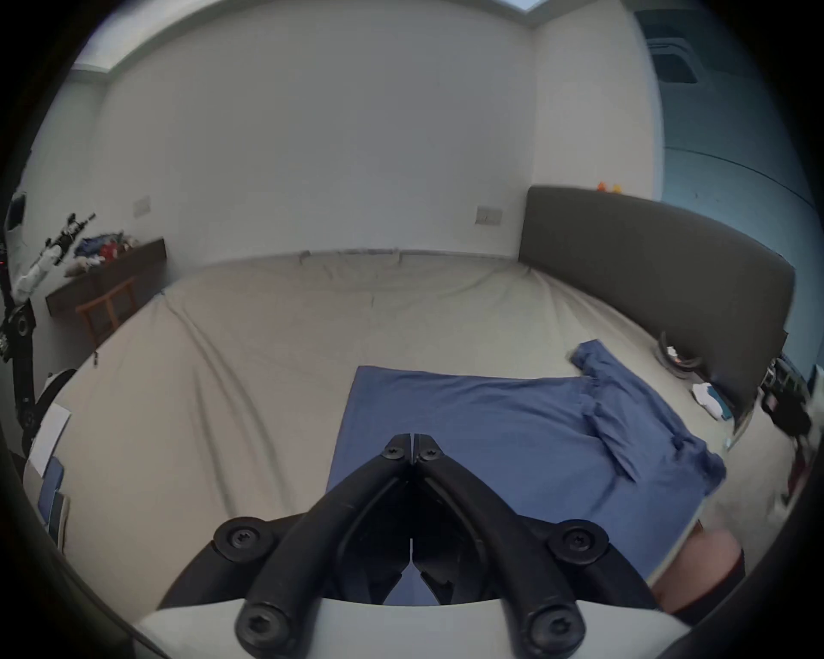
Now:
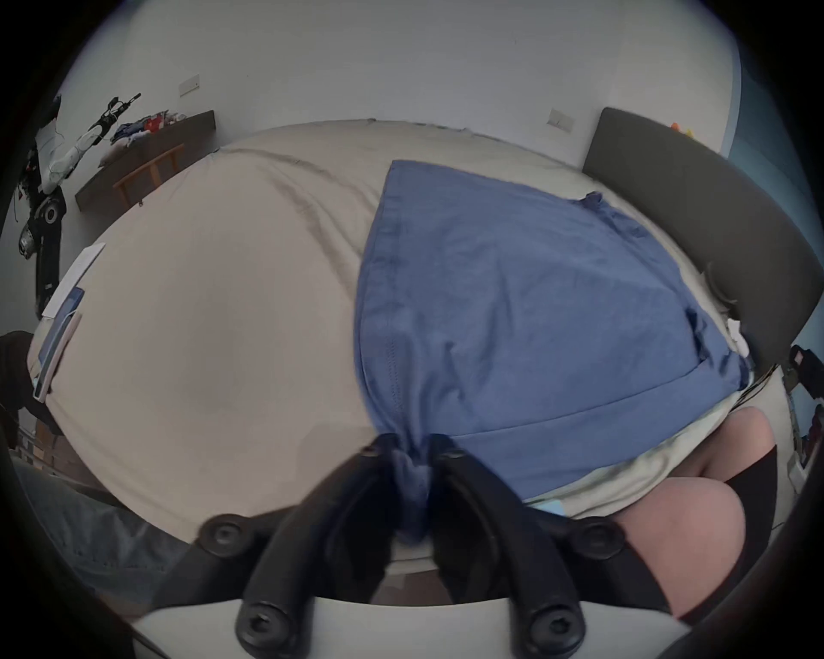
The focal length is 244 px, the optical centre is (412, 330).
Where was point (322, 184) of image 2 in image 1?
[224, 421]
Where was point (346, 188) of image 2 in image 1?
[242, 432]
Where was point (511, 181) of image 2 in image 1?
[419, 354]
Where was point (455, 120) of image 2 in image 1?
[385, 242]
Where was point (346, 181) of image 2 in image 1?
[243, 417]
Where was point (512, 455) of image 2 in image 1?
out of view
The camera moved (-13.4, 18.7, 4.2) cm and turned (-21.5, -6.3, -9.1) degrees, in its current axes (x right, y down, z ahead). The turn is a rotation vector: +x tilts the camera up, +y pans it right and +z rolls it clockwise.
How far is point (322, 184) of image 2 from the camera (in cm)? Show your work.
Match in image 1: (224, 421)
Lens distortion: too large to triangulate
Estimated depth ~ 29.8 cm
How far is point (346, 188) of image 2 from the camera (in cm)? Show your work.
Match in image 1: (242, 432)
Lens distortion: too large to triangulate
Estimated depth ~ 28.9 cm
